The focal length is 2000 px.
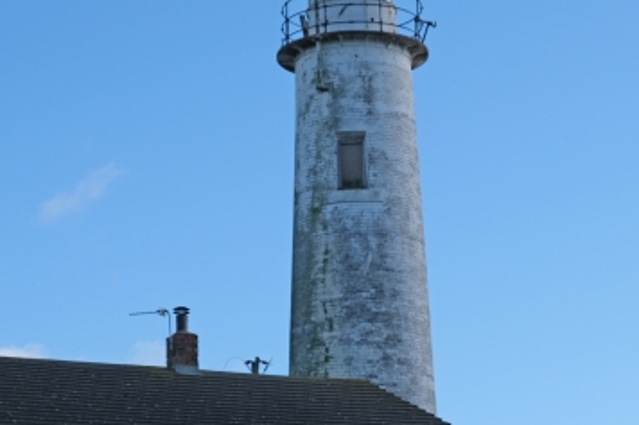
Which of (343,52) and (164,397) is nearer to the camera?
(164,397)

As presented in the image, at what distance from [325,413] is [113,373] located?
12.1ft

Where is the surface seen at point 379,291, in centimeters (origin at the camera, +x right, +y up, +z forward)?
(121, -158, 4002)

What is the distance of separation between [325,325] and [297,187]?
10.7 ft

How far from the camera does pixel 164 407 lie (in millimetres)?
32220

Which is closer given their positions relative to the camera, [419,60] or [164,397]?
[164,397]

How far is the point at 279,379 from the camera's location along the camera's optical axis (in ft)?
115

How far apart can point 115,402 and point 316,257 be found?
9.49 meters

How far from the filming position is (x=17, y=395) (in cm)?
3141

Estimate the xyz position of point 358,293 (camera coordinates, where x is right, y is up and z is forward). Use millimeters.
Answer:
(775, -1622, 40054)

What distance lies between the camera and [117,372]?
34037 mm

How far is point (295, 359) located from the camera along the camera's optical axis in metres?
40.9

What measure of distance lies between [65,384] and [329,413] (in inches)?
174

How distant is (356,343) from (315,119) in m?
4.93

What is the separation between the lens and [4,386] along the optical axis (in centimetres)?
3187

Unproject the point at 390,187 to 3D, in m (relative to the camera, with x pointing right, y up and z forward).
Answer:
(1.45, 0.51, 40.79)

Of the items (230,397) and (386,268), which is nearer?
(230,397)

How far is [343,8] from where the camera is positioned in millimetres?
42034

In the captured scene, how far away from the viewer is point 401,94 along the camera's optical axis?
41.7m

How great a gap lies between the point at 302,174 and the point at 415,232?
2.66 meters

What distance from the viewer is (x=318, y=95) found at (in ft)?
136
